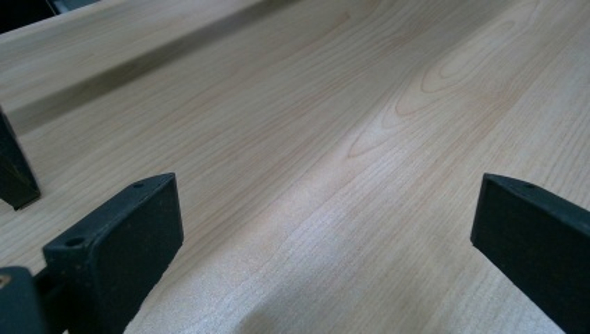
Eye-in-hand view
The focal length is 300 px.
nearer item, point <234, 107> vs point <551, 183>	point <551, 183>
Distance (point <234, 160>, point <505, 166>)	13.9 cm
distance camera to point <85, 64>	28.2 cm
sensor-to-point <234, 160> distance	17.1 cm
point <505, 166> distance from lens	14.6 cm
point <362, 77> camera range	21.2 cm
range to point <260, 206>	14.7 cm
